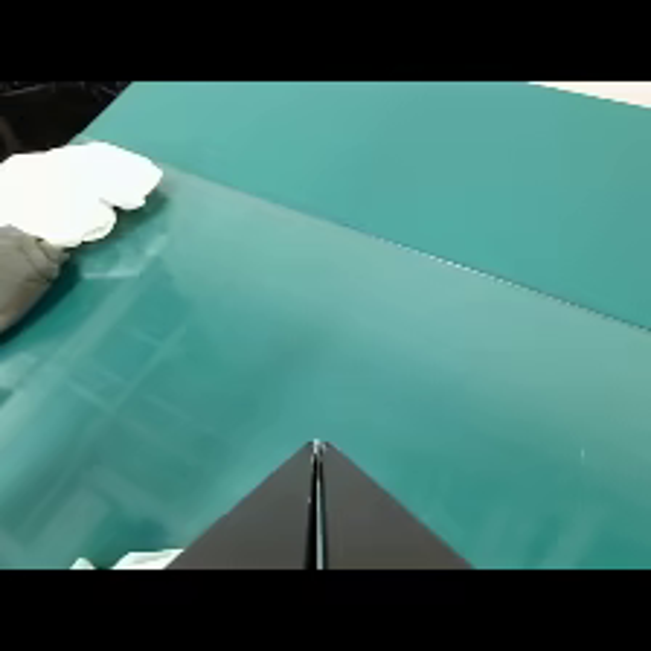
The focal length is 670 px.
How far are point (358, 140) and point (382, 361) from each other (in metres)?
0.359

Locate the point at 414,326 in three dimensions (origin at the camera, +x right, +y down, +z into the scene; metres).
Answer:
(0.143, -0.038, 0.725)

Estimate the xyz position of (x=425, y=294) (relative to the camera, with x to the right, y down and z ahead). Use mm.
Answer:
(160, -75, 745)

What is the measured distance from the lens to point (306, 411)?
2.289 feet

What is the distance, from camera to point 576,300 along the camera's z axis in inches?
27.51

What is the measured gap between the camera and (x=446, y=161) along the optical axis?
84.9 centimetres

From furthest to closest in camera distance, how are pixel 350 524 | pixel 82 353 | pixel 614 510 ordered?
1. pixel 82 353
2. pixel 614 510
3. pixel 350 524

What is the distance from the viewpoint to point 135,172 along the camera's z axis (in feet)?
3.011

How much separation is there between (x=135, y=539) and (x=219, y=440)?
0.129m

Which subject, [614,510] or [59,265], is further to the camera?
[59,265]

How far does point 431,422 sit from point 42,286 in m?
0.529

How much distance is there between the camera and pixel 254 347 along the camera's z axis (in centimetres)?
75.8

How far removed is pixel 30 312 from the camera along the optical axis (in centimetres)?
86.6

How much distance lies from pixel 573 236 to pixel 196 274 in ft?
1.458

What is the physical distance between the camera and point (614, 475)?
59.5 centimetres

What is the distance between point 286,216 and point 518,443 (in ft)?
1.352

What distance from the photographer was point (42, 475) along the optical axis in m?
0.729

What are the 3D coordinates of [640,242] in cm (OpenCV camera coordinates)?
(38.5, -12.8, 71.9)

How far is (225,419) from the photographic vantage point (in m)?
0.715

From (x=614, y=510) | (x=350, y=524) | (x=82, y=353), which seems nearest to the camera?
(x=350, y=524)

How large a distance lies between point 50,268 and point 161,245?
147 millimetres
